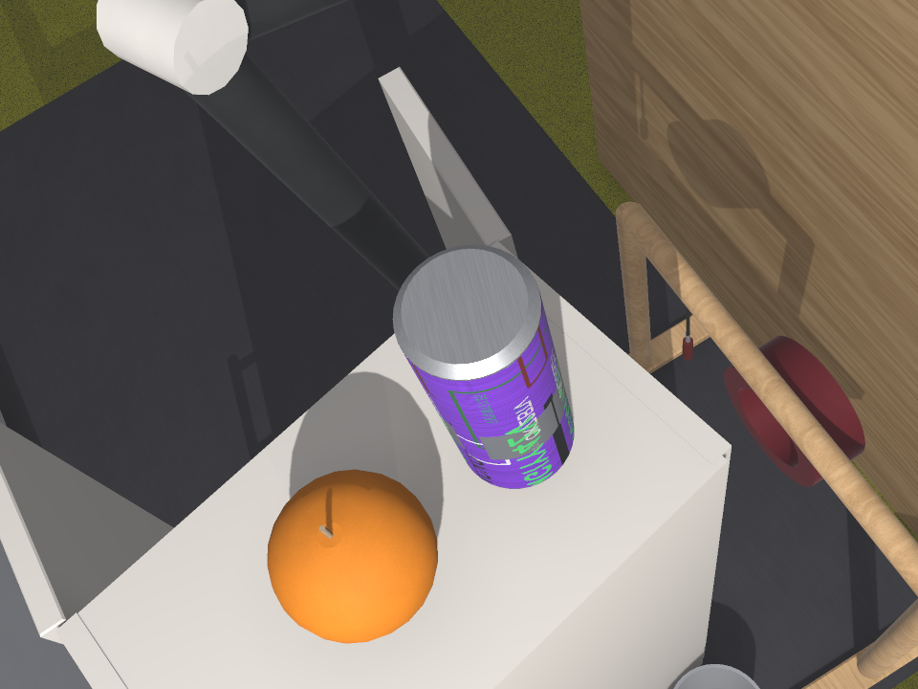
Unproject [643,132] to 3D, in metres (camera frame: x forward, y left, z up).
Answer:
(2.009, -0.355, 0.408)

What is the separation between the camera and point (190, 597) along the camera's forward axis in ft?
1.570

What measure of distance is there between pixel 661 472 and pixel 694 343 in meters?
0.693

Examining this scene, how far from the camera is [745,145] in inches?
64.02

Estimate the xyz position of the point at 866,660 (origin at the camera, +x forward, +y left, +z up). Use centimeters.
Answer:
(91.8, -35.9, -27.8)

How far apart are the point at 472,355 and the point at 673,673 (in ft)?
2.031

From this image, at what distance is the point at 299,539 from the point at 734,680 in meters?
0.643

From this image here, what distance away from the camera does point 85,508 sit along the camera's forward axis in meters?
0.608

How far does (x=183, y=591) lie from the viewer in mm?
480

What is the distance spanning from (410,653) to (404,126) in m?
0.292

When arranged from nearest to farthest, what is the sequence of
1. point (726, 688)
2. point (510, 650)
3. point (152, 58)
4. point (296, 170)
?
point (510, 650) < point (152, 58) < point (296, 170) < point (726, 688)

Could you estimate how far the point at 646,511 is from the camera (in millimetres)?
455

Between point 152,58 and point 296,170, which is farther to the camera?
point 296,170

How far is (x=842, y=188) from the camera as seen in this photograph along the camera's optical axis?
4.661ft

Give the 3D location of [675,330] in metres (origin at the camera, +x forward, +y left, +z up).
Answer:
(1.140, -0.237, 0.015)

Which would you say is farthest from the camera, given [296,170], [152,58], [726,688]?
[726,688]

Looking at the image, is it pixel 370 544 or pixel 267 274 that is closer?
pixel 370 544

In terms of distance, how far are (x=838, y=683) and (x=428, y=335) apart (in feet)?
2.525

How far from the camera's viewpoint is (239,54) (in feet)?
1.910

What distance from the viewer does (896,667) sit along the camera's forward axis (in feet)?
3.144

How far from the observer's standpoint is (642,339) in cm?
106.0

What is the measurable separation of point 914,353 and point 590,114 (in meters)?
1.135

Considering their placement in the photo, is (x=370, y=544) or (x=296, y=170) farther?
(x=296, y=170)
